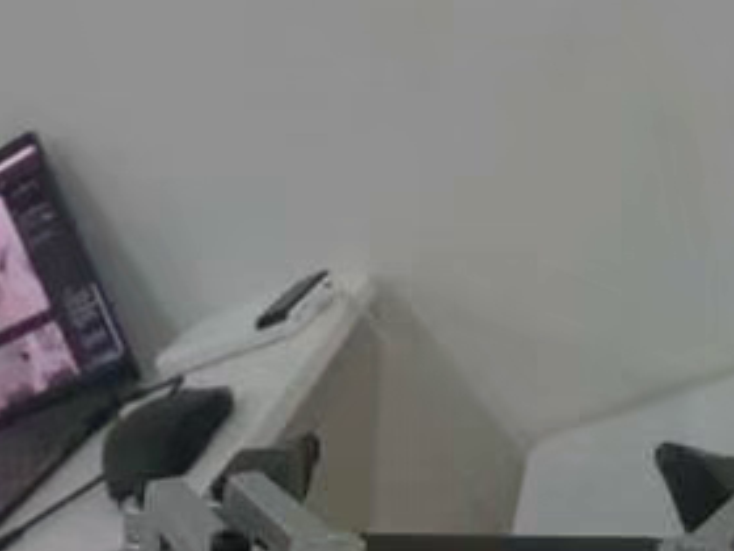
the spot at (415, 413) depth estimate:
0.82m
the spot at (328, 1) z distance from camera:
0.70m
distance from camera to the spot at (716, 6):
0.60m
